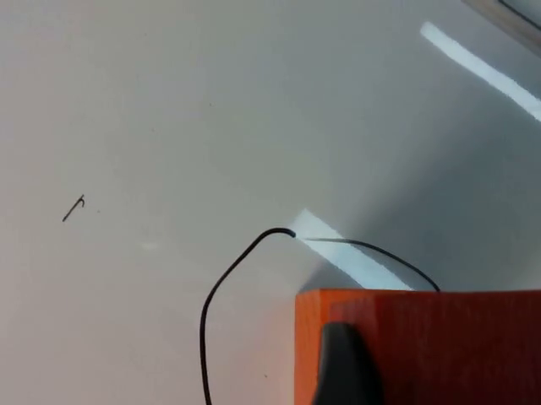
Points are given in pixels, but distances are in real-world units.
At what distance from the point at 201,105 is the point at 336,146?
0.201 ft

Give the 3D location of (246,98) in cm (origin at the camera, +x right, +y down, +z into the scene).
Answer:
(-1.2, -5.0, 22.8)

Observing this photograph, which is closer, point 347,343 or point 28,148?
point 347,343

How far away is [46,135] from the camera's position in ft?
0.701

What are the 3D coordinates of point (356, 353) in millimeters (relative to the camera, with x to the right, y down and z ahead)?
(15, 26, 96)

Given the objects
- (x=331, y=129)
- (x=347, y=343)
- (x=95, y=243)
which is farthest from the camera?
(x=331, y=129)

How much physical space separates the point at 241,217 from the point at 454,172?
99mm

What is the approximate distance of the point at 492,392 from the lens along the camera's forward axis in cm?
9.9

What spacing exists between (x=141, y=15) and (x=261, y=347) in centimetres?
15.1

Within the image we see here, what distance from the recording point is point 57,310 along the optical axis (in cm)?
20.2

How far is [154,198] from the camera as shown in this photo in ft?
0.702

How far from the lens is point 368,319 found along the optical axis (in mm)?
106

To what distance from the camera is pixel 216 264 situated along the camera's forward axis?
8.35 inches

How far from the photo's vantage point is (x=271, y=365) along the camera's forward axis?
0.207 m

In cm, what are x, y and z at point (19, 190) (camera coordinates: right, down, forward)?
(-10.1, -0.9, 20.8)

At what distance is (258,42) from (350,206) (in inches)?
3.32

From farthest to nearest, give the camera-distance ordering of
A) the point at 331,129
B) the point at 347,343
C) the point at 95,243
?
the point at 331,129
the point at 95,243
the point at 347,343

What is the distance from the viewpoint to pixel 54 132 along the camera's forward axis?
214 millimetres

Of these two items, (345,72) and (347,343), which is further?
(345,72)

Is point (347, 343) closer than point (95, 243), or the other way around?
point (347, 343)

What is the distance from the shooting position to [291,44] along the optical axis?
0.773 ft

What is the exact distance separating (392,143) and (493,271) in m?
0.071

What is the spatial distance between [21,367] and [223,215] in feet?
0.313
